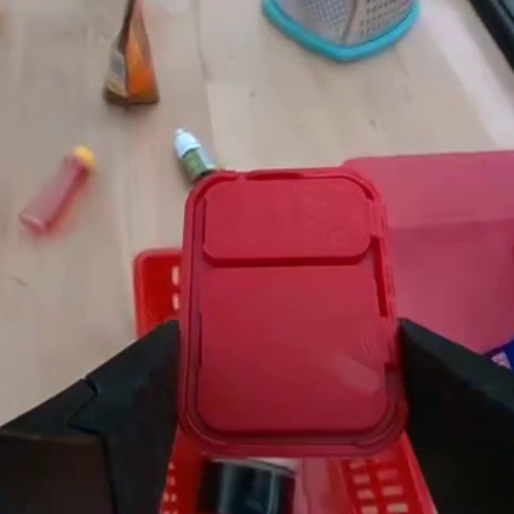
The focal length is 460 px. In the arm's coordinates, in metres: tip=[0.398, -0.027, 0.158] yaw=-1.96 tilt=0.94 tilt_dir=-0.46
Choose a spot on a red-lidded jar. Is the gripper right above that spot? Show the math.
Red-lidded jar: at (289, 303)
Where the gripper would land: (281, 338)
Gap right in the picture ≈ -0.001 m
Gap up in the picture ≈ 0.002 m
Picture right, in the arm's axes = (cos(yaw), sin(yaw)) = (cos(-1.96), sin(-1.96)) = (-0.379, -0.925)
Picture up, in the arm's axes = (-sin(yaw), cos(yaw)) = (0.925, -0.379)
Move = gap right · picture right + gap up · picture up = -0.001 · (-0.379, -0.925) + 0.002 · (0.925, -0.379) = (0.002, 0.000) m
New position = tip + move = (0.398, -0.027) + (0.002, 0.000) = (0.400, -0.027) m
Length of the move = √(0.002² + 0.000²) = 0.002 m
Lined up (within 0.02 m)? 0.002 < 0.02, so yes
